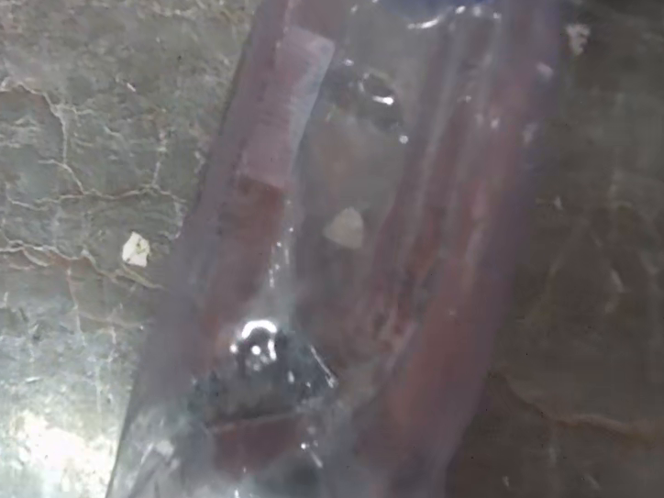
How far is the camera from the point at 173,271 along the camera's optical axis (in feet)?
0.46

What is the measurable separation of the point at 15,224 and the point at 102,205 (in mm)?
23

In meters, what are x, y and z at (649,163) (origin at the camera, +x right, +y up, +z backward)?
(0.061, 0.016, -0.138)

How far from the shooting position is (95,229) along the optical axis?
5.45 inches

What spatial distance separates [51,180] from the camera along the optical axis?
0.14m

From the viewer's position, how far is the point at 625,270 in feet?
0.46

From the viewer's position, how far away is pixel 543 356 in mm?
140

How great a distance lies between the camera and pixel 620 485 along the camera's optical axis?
0.14 m

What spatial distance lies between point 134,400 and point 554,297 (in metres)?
0.09

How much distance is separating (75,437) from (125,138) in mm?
68

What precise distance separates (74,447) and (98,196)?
0.184ft

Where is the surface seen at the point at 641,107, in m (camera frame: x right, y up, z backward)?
(0.060, 0.027, -0.138)

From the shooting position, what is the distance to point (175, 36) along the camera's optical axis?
0.449 ft

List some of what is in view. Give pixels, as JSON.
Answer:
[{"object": "clear bottle", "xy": [325, 344]}]

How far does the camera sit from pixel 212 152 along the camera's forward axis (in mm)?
138
